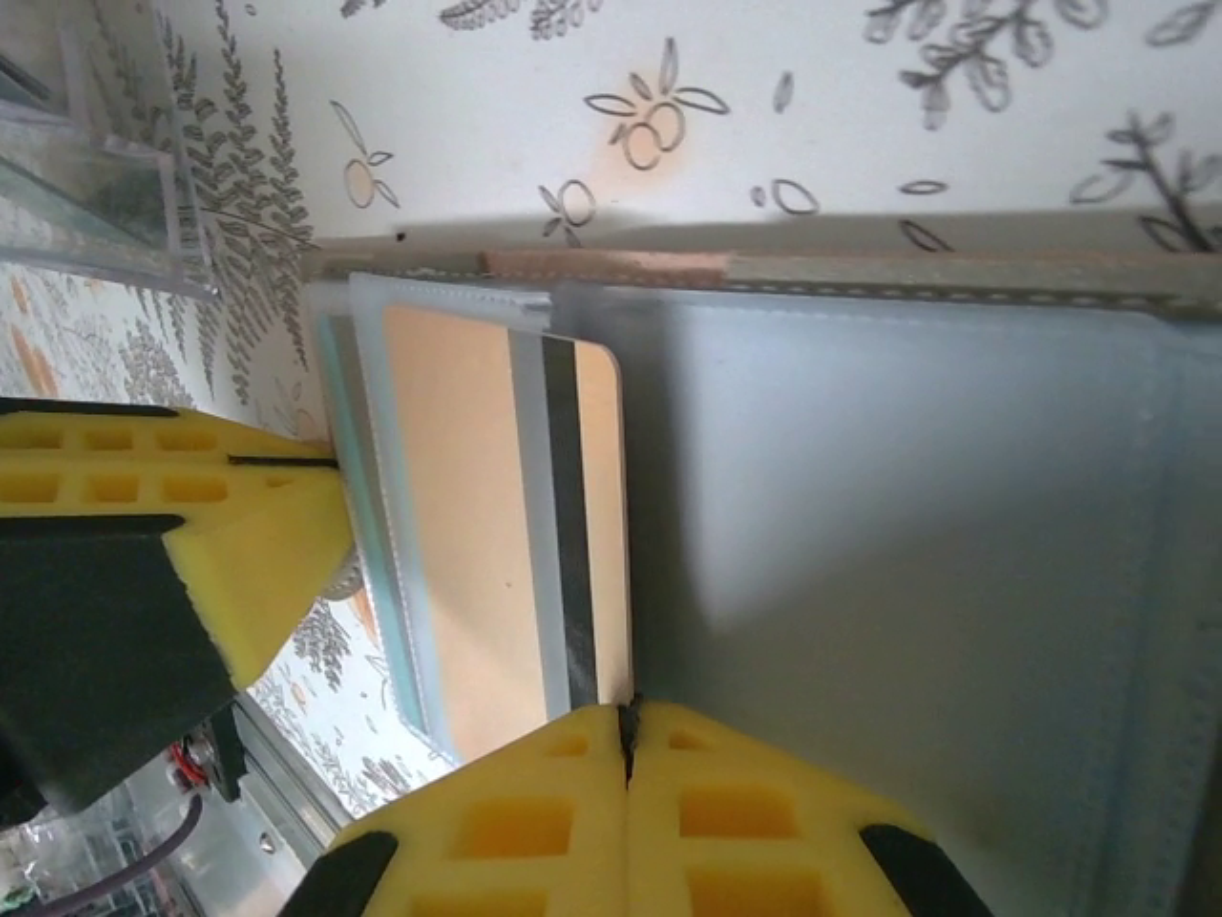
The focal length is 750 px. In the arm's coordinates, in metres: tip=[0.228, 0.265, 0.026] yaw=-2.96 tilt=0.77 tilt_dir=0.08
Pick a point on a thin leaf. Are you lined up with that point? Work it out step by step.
Thin leaf: at (701, 100)
Where the gripper would land if lowered vertically: (685, 696)
Gap right in the image ≈ -0.001 m
Gap up in the image ≈ 0.073 m
Image right, in the arm's axes = (cos(yaw), sin(yaw)) = (cos(-2.96), sin(-2.96)) = (-0.984, -0.181)
Image up, in the arm's axes = (-sin(yaw), cos(yaw)) = (0.181, -0.984)
Move = gap right × image right + gap up × image up = -0.001 × (-0.984, -0.181) + 0.073 × (0.181, -0.984) = (0.014, -0.072) m
New position = tip + move = (0.228, 0.265) + (0.014, -0.072) = (0.242, 0.193) m
Length of the move = √(0.014² + (-0.072)²) = 0.073 m
Lined up (within 0.02 m)? 0.073 ≥ 0.02, so no
